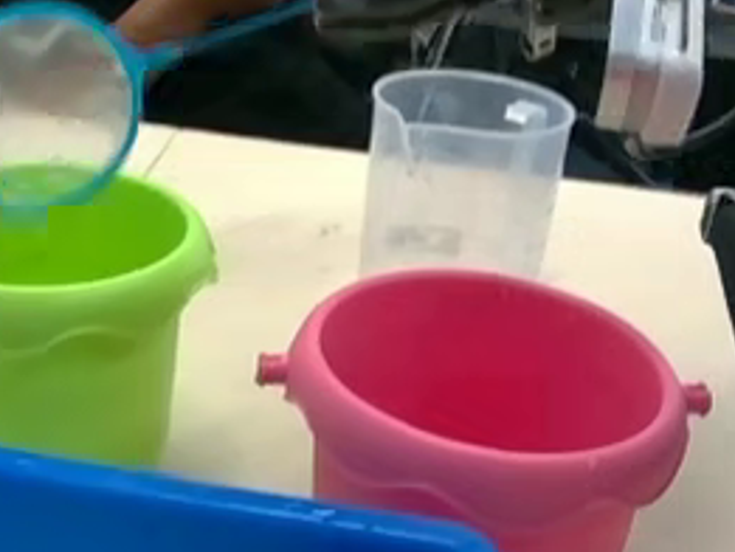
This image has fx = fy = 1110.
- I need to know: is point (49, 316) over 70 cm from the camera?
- No
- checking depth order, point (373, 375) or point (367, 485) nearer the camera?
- Point (367, 485), it seems.
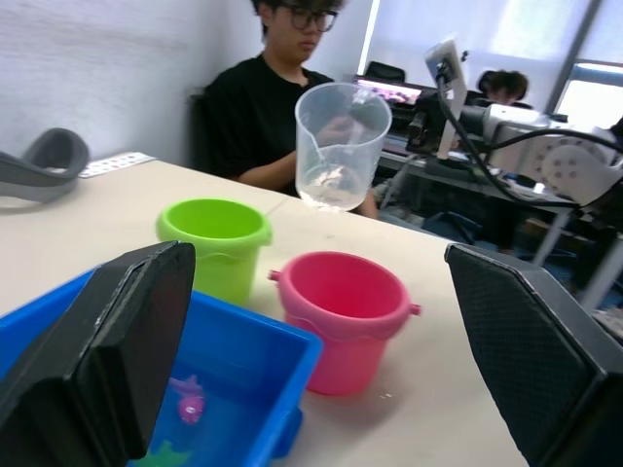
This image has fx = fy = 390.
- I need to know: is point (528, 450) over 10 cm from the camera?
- No
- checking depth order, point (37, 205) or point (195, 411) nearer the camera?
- Point (195, 411), it seems.
